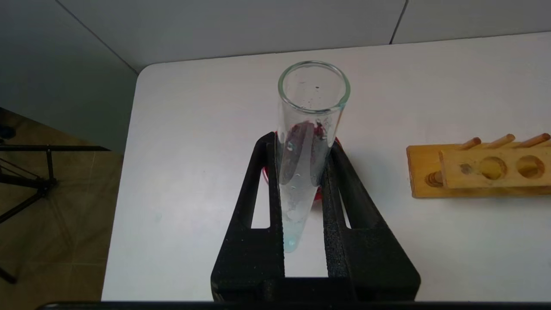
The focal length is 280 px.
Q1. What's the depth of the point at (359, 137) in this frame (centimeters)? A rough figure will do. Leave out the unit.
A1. 37

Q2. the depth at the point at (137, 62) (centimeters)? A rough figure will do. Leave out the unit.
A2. 45

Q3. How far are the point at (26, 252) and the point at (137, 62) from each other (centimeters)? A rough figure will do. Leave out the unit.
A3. 130

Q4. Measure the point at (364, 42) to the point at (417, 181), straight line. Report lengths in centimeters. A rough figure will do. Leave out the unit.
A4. 21

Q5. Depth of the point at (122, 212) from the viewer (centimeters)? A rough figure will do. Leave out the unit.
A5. 39

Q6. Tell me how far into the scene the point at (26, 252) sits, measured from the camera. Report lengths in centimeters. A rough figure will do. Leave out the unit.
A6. 121

